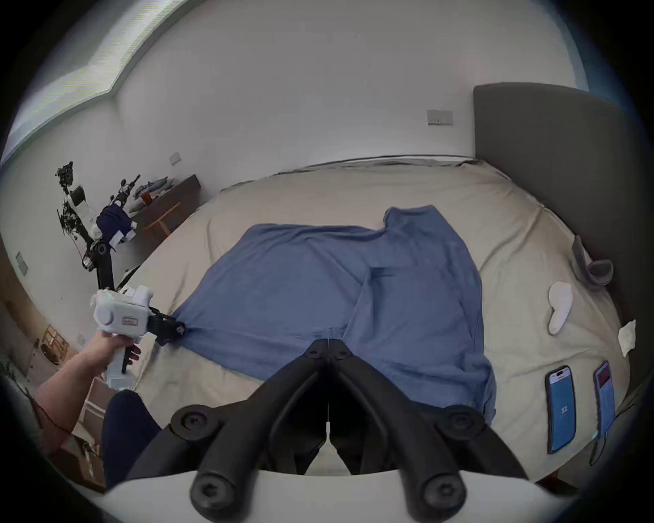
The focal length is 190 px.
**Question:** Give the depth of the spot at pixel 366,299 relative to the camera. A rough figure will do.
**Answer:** 0.33m

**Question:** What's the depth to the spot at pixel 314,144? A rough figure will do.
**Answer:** 1.15m

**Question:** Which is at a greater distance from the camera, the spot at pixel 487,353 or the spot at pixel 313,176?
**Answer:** The spot at pixel 313,176

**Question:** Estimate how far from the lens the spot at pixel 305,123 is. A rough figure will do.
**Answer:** 1.05m

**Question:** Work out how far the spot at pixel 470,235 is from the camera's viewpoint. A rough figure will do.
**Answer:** 0.41m

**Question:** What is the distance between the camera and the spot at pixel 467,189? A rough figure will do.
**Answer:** 0.58m

